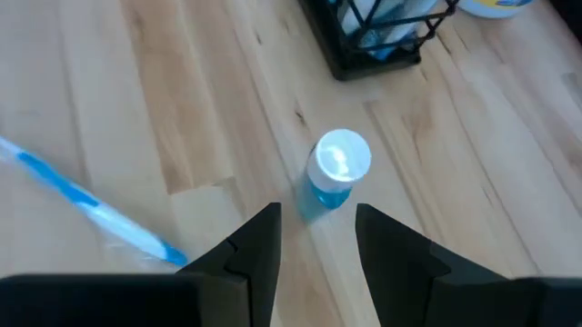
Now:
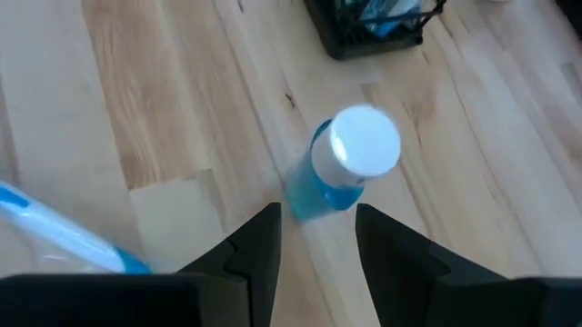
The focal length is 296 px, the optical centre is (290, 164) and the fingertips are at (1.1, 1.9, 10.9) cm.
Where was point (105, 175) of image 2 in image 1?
[151, 183]
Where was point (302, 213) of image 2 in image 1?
[308, 214]
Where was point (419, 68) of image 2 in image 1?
[418, 85]
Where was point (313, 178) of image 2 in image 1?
[309, 183]
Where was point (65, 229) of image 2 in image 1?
[124, 224]
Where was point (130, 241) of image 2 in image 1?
[171, 235]
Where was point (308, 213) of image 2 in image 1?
[312, 213]
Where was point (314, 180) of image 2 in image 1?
[310, 185]
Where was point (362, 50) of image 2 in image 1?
[363, 72]
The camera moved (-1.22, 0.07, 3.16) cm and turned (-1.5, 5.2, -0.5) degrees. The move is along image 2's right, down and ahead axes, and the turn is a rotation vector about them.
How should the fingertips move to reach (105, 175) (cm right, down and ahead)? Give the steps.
Match in image 1: (151, 183)
Lens distortion: small
Corrected for the turn = (151, 183) rotated by (1.5, -5.2, 0.5) degrees = (117, 175)
Disparity in x = 117 - 105 = 12 px
Pixels from centre = 117 - 290 = -173 px
Depth = (focal length * move right - pixels from centre * move ahead) / disparity = (296 * (-1.22) - (-173) * 3.16) / 12 = (-361.12 - (-546.68)) / 12 = 185.56 / 12 = 15.5 cm
Right of the camera = (x - centre x) * depth / focal length = (105 - 290) * 15.5 / 296 = -9.7 cm
Down from the camera = (y - centre y) * depth / focal length = (175 - 164) * 15.5 / 296 = 0.6 cm
From the fingertips = (right, down, depth) - fingertips = (-9.7, 0.6, 15.5) - (1.1, 1.9, 10.9) = (-10.8, -1.3, 4.6) cm
Between the fingers? no
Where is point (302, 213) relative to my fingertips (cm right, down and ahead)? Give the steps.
Match in image 1: (308, 214)
Lens distortion: small
Corrected for the turn = (308, 214) rotated by (1.5, -5.2, 0.5) degrees = (281, 206)
Disparity in x = 281 - 302 = -21 px
Pixels from centre = 281 - 290 = -9 px
Depth = (focal length * move right - pixels from centre * move ahead) / disparity = (296 * (-1.22) - (-9) * 3.16) / (-21) = (-361.12 - (-28.44)) / (-21) = -332.68 / (-21) = 15.8 cm
Right of the camera = (x - centre x) * depth / focal length = (302 - 290) * 15.8 / 296 = 0.6 cm
Down from the camera = (y - centre y) * depth / focal length = (213 - 164) * 15.8 / 296 = 2.6 cm
From the fingertips = (right, down, depth) - fingertips = (0.6, 2.6, 15.8) - (1.1, 1.9, 10.9) = (-0.5, 0.7, 4.9) cm
Between the fingers? no
